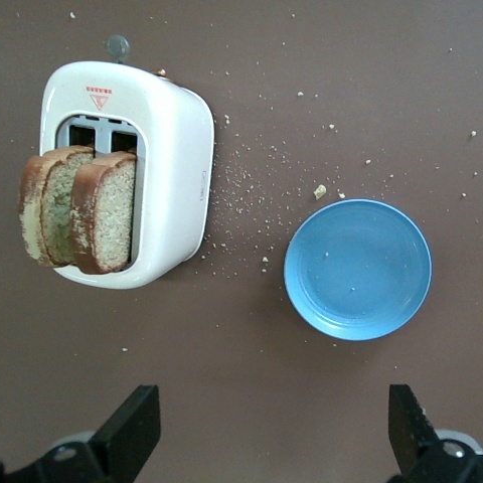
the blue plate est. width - 19.6 centimeters
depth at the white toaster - 36.0 centimeters
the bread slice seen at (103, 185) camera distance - 32.3 centimeters
